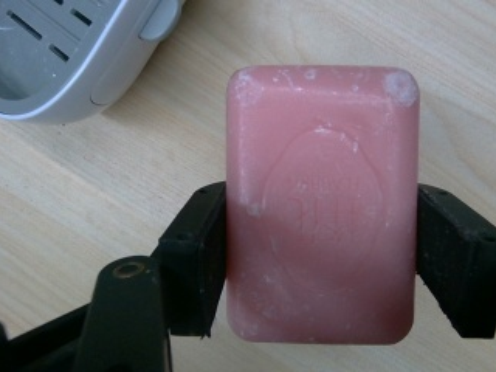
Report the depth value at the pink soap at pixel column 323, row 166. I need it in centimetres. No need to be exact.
8
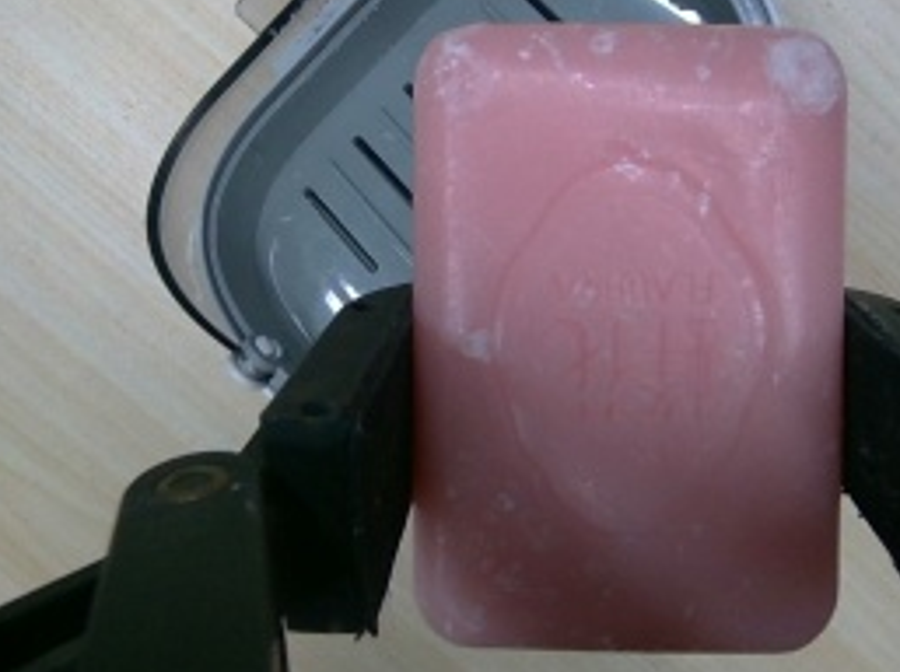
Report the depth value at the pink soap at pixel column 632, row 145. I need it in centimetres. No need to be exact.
8
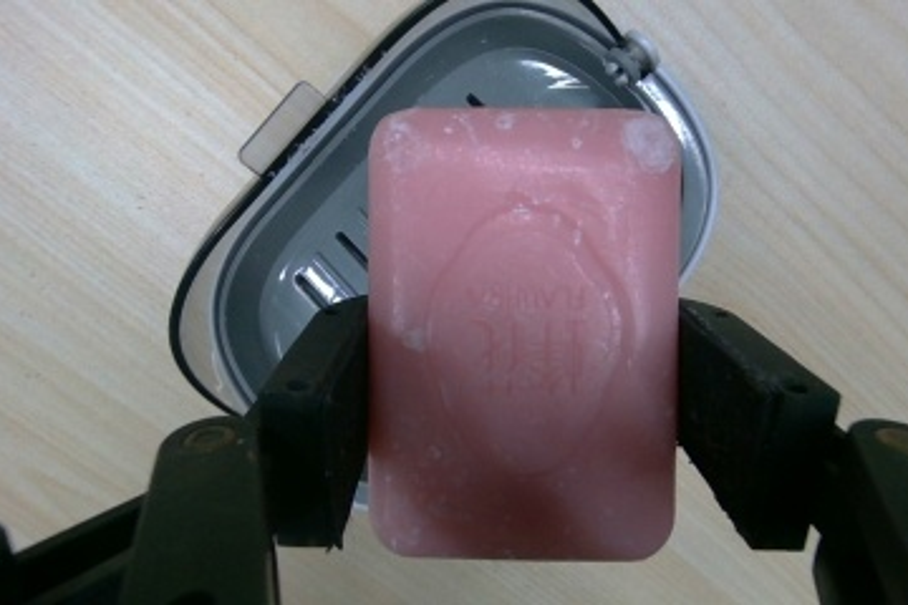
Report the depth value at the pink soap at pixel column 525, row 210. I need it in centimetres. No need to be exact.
8
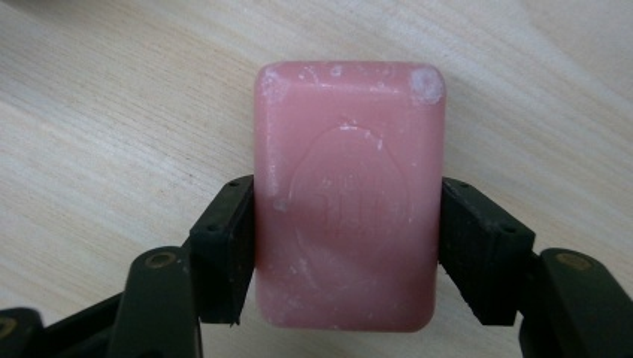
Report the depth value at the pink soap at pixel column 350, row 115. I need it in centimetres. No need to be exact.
8
